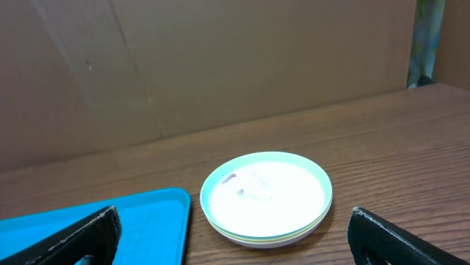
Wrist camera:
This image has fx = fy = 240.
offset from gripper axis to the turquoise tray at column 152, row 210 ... left 0.13 m; down 0.21 m
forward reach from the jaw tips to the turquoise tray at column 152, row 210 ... 0.23 m
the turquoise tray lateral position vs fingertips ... left 0.13 m
